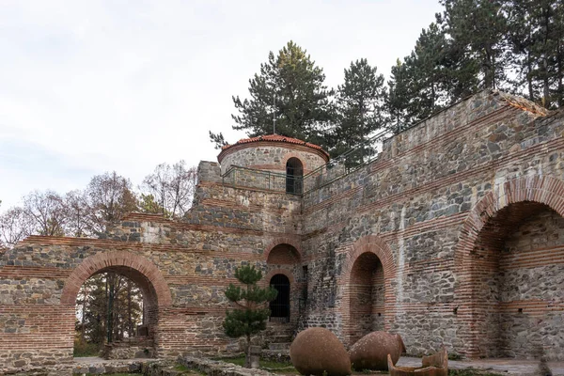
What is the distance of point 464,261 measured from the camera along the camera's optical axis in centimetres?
1106

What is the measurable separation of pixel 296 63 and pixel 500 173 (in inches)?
1014

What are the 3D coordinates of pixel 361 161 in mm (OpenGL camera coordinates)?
(4320, 1457, -27047)

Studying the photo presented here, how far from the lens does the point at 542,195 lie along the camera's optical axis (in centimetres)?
943

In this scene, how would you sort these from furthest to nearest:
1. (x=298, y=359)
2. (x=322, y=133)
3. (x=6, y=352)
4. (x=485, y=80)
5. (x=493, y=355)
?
(x=322, y=133) > (x=485, y=80) > (x=6, y=352) > (x=493, y=355) > (x=298, y=359)

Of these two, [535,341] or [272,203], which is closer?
[535,341]

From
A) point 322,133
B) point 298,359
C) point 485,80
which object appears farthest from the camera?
point 322,133

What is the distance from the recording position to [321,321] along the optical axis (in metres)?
16.6

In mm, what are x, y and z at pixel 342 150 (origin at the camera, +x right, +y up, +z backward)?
(3890, 2382, -31906)

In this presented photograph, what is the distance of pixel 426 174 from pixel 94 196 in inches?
836

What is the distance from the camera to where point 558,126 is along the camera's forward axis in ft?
31.0

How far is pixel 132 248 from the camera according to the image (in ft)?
51.8

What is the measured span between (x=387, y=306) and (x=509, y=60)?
16001 millimetres

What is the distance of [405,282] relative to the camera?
42.1 ft

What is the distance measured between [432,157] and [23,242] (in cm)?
1165

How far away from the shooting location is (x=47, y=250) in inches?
573

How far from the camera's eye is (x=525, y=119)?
1020 centimetres

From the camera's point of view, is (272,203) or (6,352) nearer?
(6,352)

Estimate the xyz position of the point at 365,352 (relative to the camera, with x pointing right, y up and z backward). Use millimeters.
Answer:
(1643, -3239, -9820)

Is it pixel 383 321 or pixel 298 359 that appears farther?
pixel 383 321

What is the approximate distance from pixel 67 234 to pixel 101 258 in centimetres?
1359

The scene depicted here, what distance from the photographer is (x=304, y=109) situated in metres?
33.0

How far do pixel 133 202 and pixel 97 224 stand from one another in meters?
2.49
